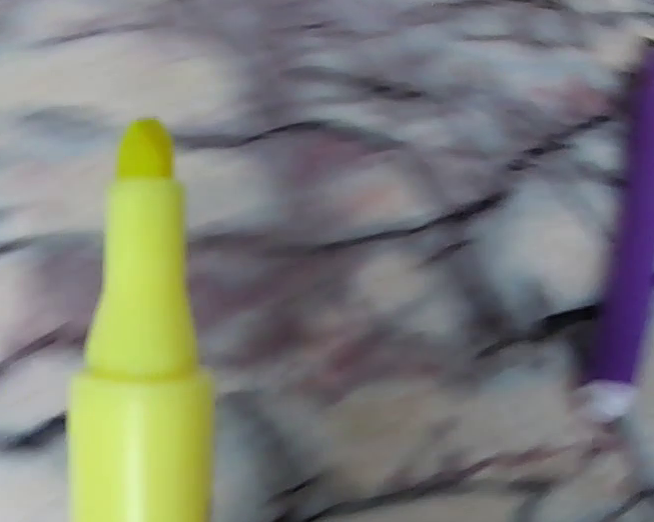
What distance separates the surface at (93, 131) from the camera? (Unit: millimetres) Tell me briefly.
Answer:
Somewhere near 175 mm.
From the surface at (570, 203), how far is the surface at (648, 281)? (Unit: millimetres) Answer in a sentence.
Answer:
My estimate is 34 mm.
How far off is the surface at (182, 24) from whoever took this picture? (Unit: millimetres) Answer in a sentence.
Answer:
It's about 187 mm away.
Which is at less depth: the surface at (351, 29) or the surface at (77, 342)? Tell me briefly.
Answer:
Should be the surface at (77, 342).
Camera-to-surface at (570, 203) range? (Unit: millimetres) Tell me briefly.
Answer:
About 183 mm from the camera.
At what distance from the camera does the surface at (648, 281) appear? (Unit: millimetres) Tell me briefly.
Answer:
163 mm, roughly.
